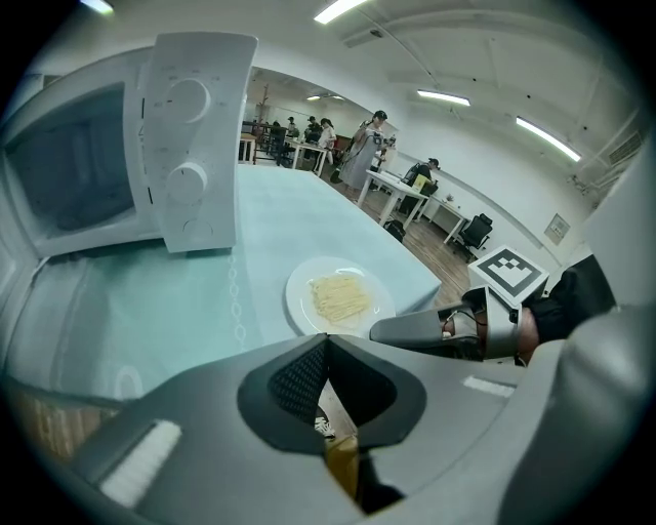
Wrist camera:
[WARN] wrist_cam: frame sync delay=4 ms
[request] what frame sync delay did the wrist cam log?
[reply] The logged frame sync delay was 4 ms.
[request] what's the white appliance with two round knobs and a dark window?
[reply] It's a microwave oven.
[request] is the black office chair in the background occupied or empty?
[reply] Empty
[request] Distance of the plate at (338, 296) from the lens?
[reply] 0.20 m
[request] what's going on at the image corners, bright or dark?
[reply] Dark, from fisheye vignetting
